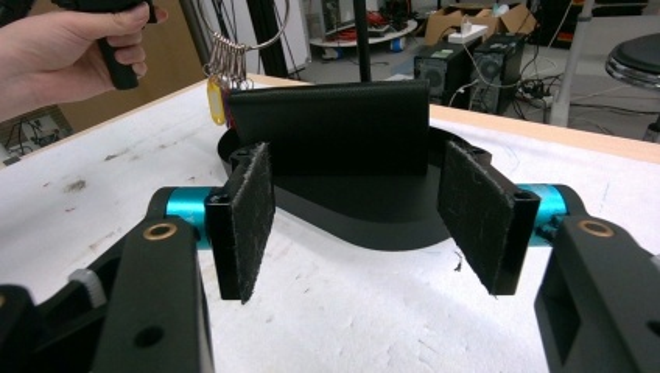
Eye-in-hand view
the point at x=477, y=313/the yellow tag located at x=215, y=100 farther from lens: the yellow tag located at x=215, y=100
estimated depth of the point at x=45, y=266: 30.6cm
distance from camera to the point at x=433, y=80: 157.8cm
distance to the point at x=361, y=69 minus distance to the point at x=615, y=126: -108.8cm
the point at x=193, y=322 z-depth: 5.2cm
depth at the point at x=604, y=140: 35.7cm
